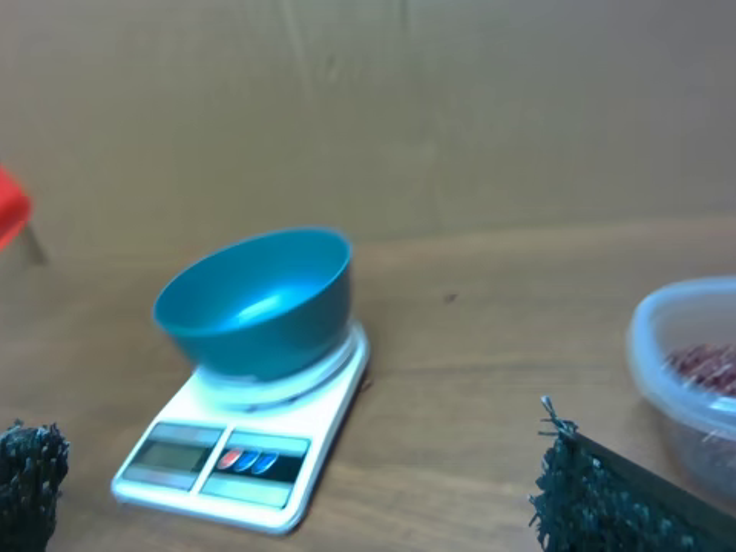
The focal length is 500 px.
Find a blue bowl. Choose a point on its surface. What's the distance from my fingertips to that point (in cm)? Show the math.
Where the fingertips would meet: pixel (307, 456), depth ~ 9.5 cm
Blue bowl: pixel (256, 276), depth ~ 48.3 cm
Ahead = object depth - fingertip depth = 48.3 - 9.5 = 38.8 cm
Right of the fingertips ~ -5.0 cm
Down from the fingertips ~ -3.2 cm
Distance = sqrt(ahead**2 + right**2 + down**2) = sqrt(38.8**2 + (-5.0)**2 + (-3.2)**2) = 39.3 cm
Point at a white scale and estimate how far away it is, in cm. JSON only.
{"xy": [226, 460], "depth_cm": 34.4}
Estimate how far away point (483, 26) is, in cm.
51.1
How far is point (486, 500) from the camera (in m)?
0.284
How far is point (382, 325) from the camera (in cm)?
47.8
